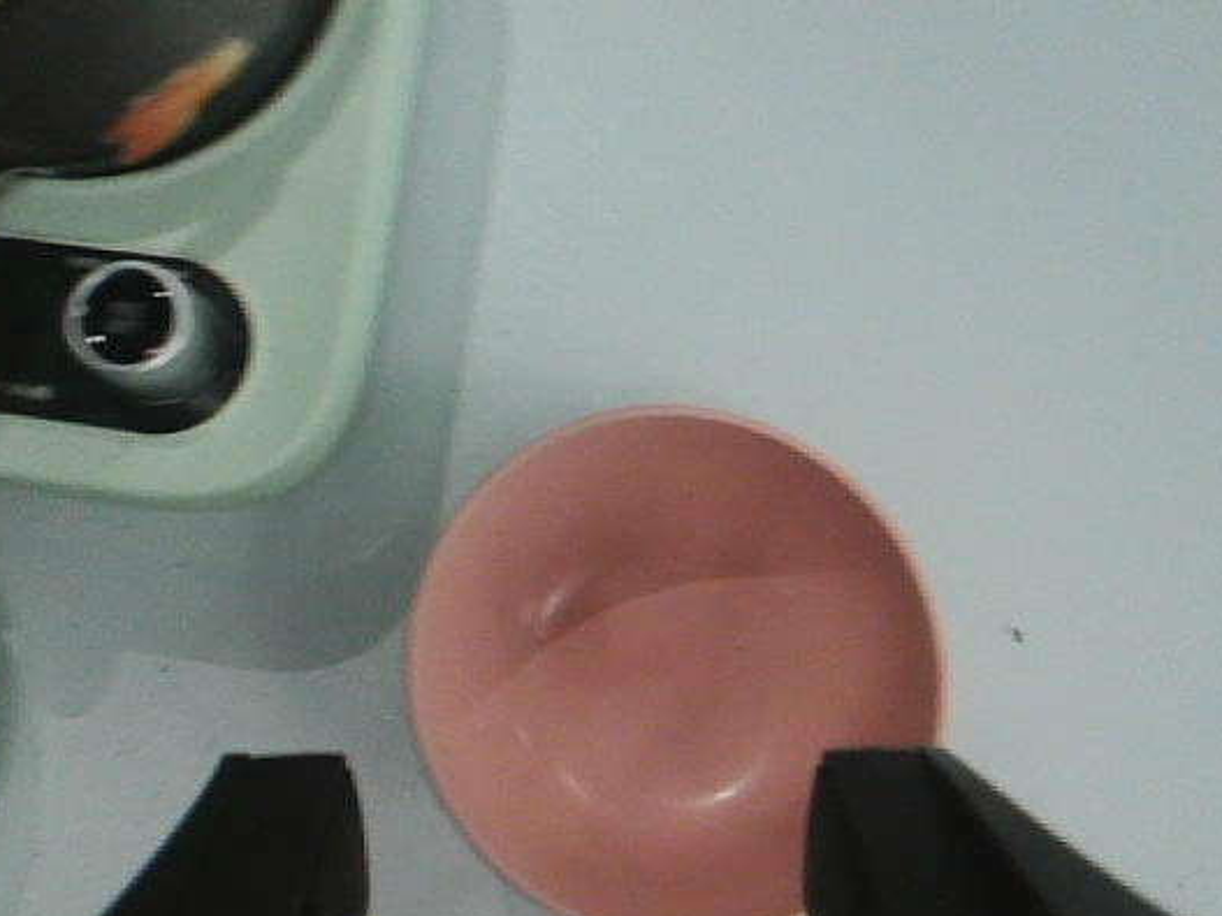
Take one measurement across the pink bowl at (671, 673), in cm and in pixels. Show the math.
True span ≈ 13.2 cm
Edges: (506, 874), (821, 461)
Span in pixels = √((821 − 506)² + (874 − 461)²) = 519 px
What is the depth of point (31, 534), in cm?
36.7
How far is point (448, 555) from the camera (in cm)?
30.0
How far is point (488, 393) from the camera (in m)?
0.37
